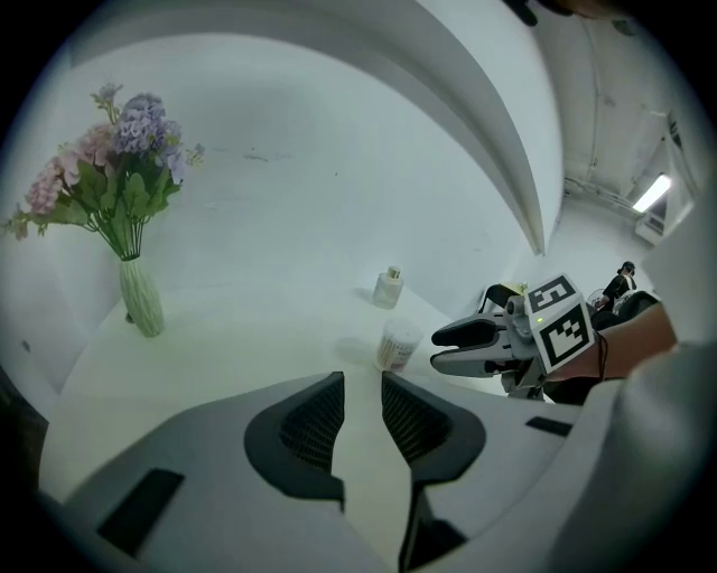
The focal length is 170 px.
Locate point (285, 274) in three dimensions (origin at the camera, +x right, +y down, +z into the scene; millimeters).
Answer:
(-186, -32, 392)

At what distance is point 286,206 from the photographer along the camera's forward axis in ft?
1.07

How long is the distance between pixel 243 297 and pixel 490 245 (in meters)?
1.29

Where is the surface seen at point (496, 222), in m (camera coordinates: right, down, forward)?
(0.848, -0.413, 0.860)

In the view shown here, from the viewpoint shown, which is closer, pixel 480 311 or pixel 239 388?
pixel 239 388

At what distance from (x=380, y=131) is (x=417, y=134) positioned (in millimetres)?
133

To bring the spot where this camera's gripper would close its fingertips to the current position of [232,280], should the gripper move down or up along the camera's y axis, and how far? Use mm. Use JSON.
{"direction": "up", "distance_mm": 70}

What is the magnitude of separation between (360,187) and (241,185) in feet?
0.88

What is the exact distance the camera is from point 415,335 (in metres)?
0.23

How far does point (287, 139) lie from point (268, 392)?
0.41 metres

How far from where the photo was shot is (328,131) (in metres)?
0.29

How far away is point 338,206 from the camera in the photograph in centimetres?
38.4

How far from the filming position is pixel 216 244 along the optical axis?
0.28 metres

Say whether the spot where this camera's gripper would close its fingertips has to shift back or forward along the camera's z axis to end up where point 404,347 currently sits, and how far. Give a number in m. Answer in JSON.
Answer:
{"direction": "forward", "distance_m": 0.105}

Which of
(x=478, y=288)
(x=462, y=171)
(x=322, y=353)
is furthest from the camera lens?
(x=478, y=288)

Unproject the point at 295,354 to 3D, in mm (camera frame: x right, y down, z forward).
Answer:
(-102, 103, 242)

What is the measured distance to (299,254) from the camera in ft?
1.28

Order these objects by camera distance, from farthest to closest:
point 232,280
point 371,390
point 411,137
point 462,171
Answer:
point 462,171
point 411,137
point 232,280
point 371,390

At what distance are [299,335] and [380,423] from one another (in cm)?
18.8

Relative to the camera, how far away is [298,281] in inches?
16.45

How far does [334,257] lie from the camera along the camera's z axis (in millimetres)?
442

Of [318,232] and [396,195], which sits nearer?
[318,232]

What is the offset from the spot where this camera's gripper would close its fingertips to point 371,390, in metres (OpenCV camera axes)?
(0.006, 0.092, 0.110)

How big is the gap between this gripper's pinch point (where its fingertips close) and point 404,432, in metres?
0.05

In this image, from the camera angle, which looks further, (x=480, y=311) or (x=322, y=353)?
(x=480, y=311)

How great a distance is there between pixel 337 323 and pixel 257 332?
150 mm

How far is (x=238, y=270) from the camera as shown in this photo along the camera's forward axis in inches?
12.90
